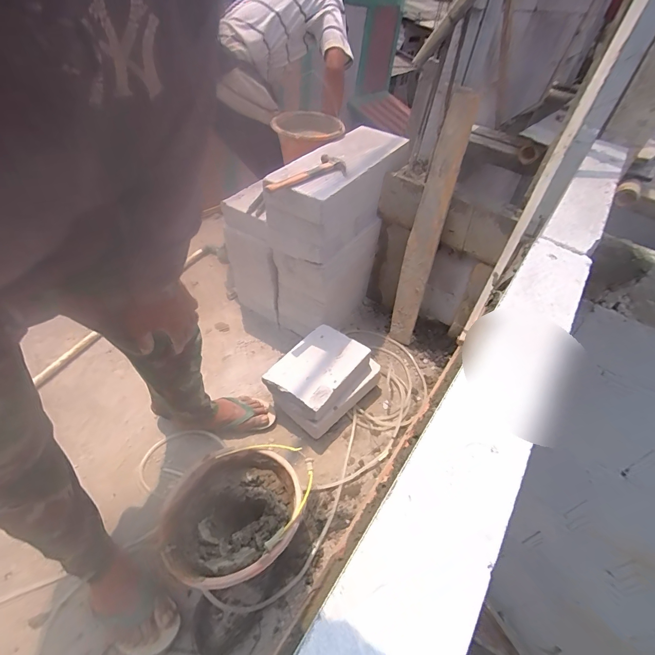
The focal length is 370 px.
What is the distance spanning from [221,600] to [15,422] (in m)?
0.567

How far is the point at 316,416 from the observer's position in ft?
3.398

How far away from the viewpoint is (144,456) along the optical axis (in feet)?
3.398

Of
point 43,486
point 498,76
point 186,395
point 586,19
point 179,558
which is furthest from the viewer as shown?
point 586,19

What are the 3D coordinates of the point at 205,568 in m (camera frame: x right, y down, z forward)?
(-0.249, 0.492, 0.744)

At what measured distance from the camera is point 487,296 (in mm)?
780

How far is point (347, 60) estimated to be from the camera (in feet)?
4.388

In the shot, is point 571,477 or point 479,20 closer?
point 479,20

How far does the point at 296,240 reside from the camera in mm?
1086

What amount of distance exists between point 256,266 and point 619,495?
171.3cm

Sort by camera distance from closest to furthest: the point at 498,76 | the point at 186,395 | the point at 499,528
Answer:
the point at 499,528 → the point at 186,395 → the point at 498,76

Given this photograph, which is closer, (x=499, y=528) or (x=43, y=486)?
(x=499, y=528)

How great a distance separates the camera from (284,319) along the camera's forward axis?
55.81 inches

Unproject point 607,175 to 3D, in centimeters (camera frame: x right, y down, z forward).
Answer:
(55.1, -30.0, 71.9)

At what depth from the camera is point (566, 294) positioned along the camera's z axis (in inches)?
17.27

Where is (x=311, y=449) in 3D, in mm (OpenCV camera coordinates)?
(-49, 366, 1100)

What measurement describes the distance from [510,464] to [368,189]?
1.108 m

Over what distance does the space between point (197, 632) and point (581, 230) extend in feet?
3.494

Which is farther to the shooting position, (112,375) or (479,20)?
(112,375)

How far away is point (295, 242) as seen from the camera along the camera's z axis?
3.579ft

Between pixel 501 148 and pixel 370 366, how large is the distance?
0.919m

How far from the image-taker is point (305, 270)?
113.8 cm

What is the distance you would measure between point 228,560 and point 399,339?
0.920m
